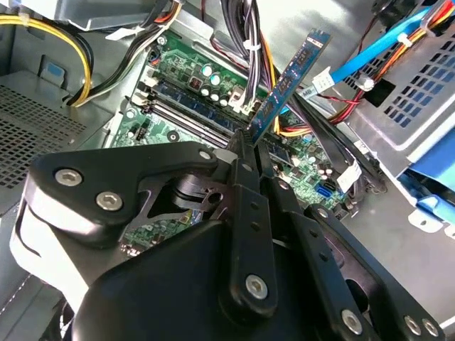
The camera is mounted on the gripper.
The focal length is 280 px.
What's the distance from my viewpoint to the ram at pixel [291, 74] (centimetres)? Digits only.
14.7
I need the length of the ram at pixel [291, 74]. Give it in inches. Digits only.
2.5
